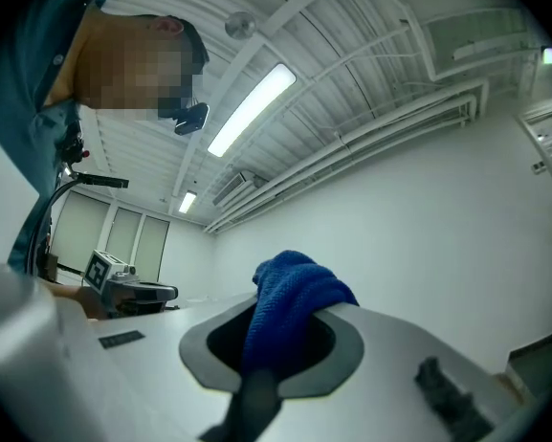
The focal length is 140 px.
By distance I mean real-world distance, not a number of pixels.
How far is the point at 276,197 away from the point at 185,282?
3512 mm

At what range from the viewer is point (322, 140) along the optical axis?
1.726 metres

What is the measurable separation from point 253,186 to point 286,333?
2.328 m

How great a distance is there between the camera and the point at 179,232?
385.3 cm

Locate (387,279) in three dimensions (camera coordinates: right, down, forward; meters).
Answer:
(1.010, 0.530, 1.052)

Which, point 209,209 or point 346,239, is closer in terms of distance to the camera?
point 346,239

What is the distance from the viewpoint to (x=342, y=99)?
119.3cm

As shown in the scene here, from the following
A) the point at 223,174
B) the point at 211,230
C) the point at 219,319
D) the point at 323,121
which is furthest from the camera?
the point at 211,230

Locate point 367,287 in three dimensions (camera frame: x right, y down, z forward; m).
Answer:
(0.878, 0.635, 1.167)

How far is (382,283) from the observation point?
3.542 ft

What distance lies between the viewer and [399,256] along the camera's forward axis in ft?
3.392

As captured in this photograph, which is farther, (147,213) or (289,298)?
(147,213)

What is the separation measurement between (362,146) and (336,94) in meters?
0.630

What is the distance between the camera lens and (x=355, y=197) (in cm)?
151.7

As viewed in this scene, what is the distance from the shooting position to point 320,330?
0.068 meters

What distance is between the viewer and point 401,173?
45.87 inches

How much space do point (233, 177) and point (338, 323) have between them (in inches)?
95.97

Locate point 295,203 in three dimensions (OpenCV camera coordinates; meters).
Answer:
(0.301, -0.278, 2.236)

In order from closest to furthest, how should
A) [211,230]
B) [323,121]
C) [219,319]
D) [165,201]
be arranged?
[219,319]
[323,121]
[165,201]
[211,230]

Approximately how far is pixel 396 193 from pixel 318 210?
0.955 metres

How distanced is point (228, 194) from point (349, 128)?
2.179 metres

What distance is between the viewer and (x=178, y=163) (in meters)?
2.089
